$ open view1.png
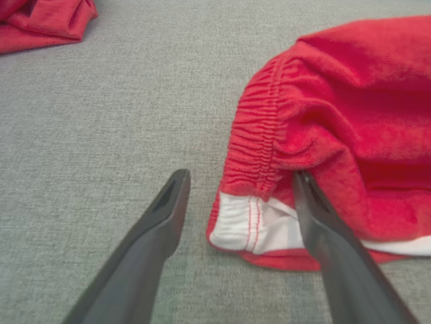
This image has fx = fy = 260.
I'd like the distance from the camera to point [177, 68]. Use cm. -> ~18.7 cm.
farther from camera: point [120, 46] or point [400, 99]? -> Point [120, 46].
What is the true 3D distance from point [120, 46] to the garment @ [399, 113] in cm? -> ~19.5 cm.
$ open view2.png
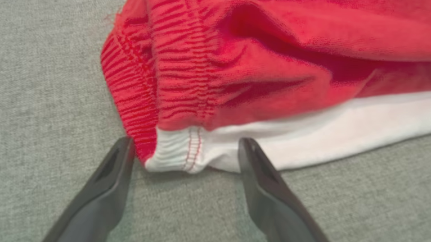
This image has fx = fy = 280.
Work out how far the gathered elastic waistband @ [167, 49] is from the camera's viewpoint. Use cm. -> ~9.3 cm.
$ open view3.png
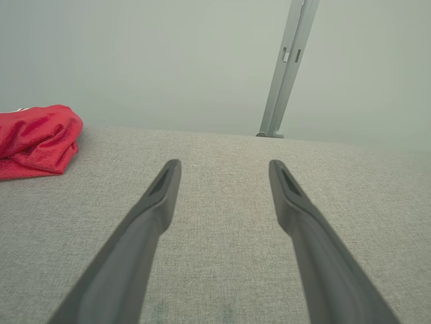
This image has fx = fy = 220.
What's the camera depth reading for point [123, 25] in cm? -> ~49.4 cm.
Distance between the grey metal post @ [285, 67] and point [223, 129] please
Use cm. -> ~24.2 cm.
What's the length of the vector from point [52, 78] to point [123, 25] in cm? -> ~23.3 cm.
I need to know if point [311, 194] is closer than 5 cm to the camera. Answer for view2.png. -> No.
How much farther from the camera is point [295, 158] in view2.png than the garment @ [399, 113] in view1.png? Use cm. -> 2.3 cm.
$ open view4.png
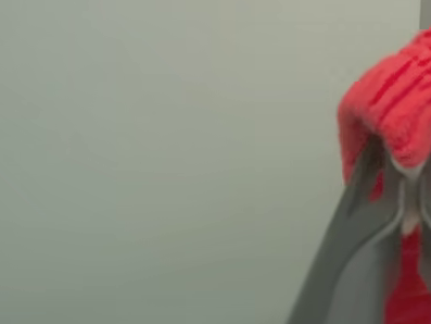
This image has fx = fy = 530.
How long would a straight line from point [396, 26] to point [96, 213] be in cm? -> ~24.8 cm.
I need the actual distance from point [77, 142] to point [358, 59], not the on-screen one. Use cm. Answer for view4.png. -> ~19.4 cm.
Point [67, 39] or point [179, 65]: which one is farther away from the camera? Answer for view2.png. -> Point [67, 39].
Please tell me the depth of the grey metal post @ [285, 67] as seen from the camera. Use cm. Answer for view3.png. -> ~58.8 cm.
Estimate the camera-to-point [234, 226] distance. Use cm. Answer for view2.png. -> ~10.5 cm.
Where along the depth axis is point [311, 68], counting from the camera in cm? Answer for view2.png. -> ~11.0 cm.
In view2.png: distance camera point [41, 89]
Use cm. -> ~12.2 cm.
